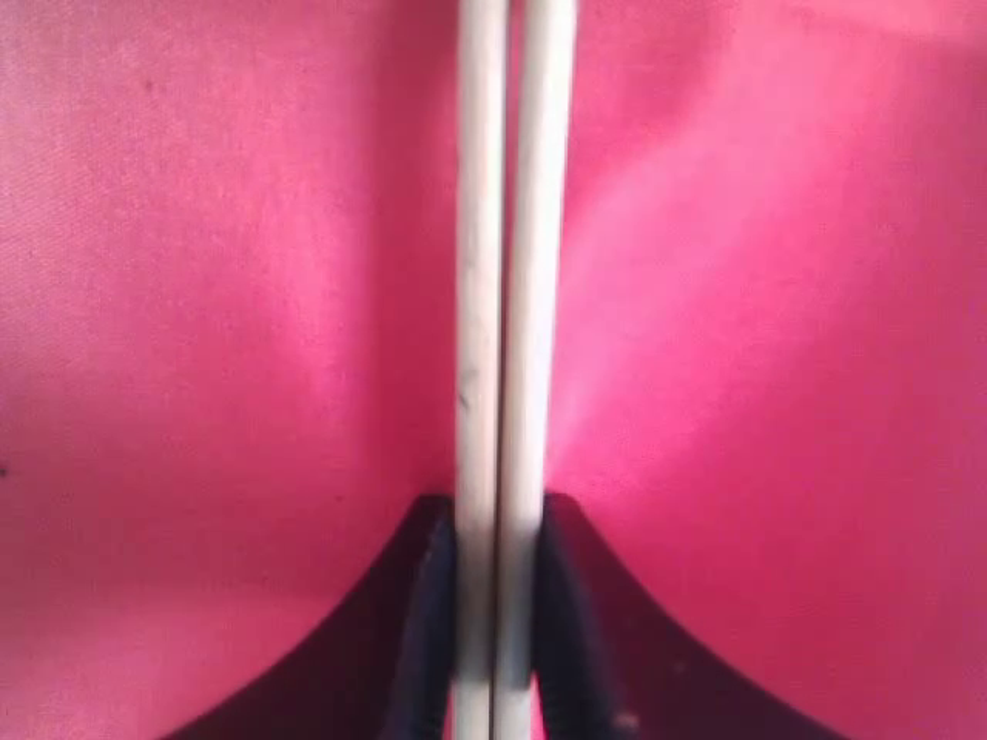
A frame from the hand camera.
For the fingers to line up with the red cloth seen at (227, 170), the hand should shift 3.5 cm to the left.
